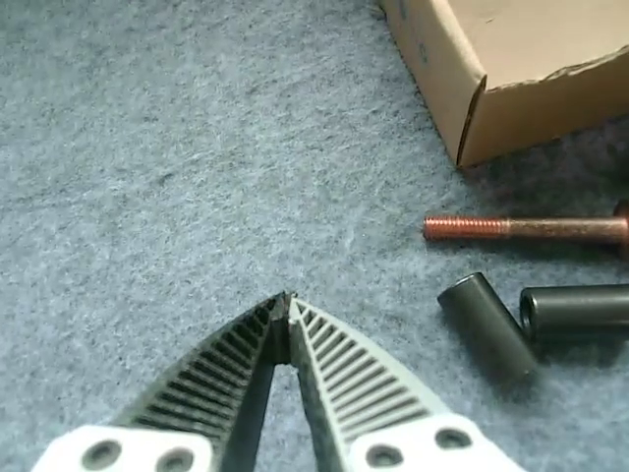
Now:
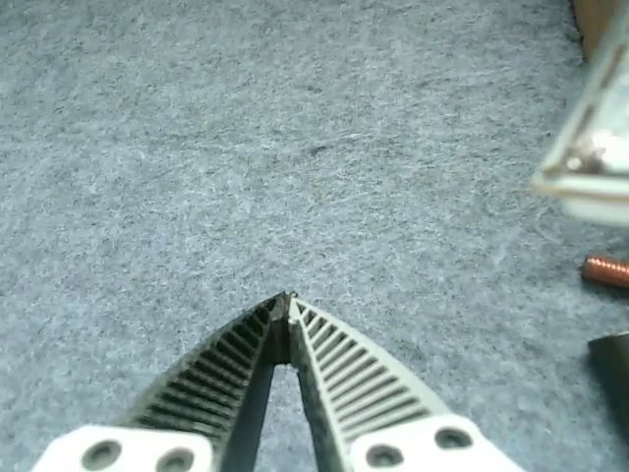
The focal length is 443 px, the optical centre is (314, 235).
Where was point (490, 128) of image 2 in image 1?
[321, 118]
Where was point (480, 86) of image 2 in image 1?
[304, 80]
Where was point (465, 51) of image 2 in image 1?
[285, 50]
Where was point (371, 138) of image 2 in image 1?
[213, 154]
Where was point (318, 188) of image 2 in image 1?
[171, 216]
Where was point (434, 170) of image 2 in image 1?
[277, 171]
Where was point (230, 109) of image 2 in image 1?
[71, 159]
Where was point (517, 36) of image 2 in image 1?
[329, 26]
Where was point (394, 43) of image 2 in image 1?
[219, 57]
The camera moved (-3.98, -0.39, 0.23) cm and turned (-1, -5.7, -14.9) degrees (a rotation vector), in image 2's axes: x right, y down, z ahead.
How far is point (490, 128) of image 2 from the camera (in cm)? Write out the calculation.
Same point in image 1: (321, 118)
Lens distortion: small
With the camera's turn undone = (321, 118) rotated by (1, 5.7, 14.9) degrees = (396, 120)
Disparity in x = 396 − 490 = -94 px
Pixels from centre = 396 − 314 = 82 px
Depth = (focal length × move right − pixels from centre × move ahead) / disparity = (443 × (-3.98) − 82 × 0.23) / (-94) = (-1763.14 − 18.86) / (-94) = -1782 / (-94) = 19.0 cm
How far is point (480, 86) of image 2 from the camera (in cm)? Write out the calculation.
Same point in image 1: (304, 80)
Lens distortion: small
With the camera's turn undone = (304, 80) rotated by (1, 5.7, 14.9) degrees = (390, 79)
Disparity in x = 390 − 480 = -90 px
Pixels from centre = 390 − 314 = 76 px
Depth = (focal length × move right − pixels from centre × move ahead) / disparity = (443 × (-3.98) − 76 × 0.23) / (-90) = (-1763.14 − 17.48) / (-90) = -1780.62 / (-90) = 19.8 cm
